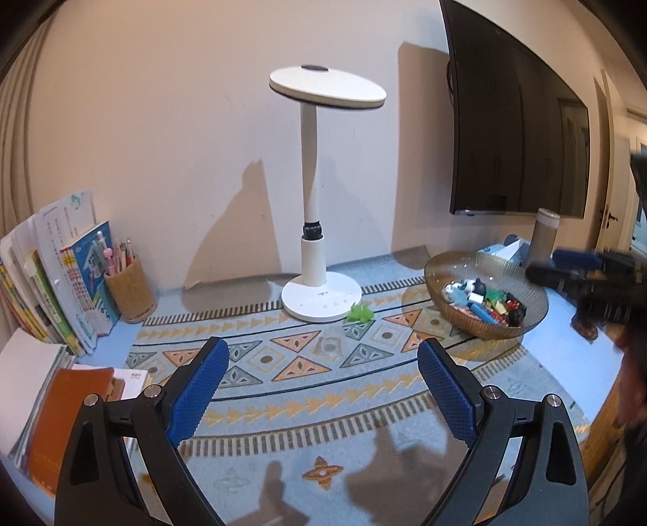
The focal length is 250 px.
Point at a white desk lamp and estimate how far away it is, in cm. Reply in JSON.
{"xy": [320, 296], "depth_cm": 47.0}
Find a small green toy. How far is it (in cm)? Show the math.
Location: (360, 313)
Edge pixels: (349, 312), (373, 314)
Size in the image = sqrt((373 - 349)^2 + (314 - 312)^2) = 24 px
True size ≈ 4.3 cm
Distance from the camera = focal length * true size / size in the image = 250 * 4.3 / 24 = 44.8 cm
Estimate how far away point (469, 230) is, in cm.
62.8
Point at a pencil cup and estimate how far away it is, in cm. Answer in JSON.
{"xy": [133, 296], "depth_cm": 40.4}
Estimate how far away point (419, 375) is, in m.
0.31
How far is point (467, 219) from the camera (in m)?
0.61
